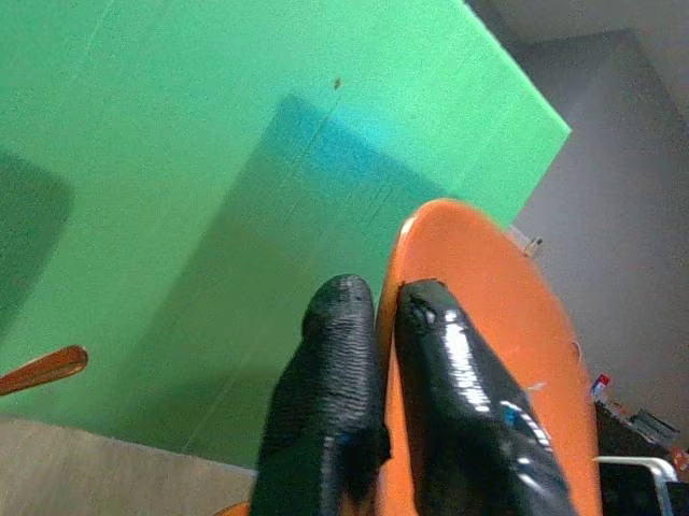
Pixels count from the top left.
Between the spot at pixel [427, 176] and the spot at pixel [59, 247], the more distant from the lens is the spot at pixel [427, 176].
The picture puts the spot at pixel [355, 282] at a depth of 8.7cm.
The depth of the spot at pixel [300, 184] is 37.3cm.
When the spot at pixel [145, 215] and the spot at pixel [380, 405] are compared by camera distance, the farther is the spot at pixel [145, 215].
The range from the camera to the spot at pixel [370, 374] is 6.6cm.
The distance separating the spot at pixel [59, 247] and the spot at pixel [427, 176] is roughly 31.1cm.
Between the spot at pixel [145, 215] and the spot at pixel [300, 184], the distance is 12.4cm.
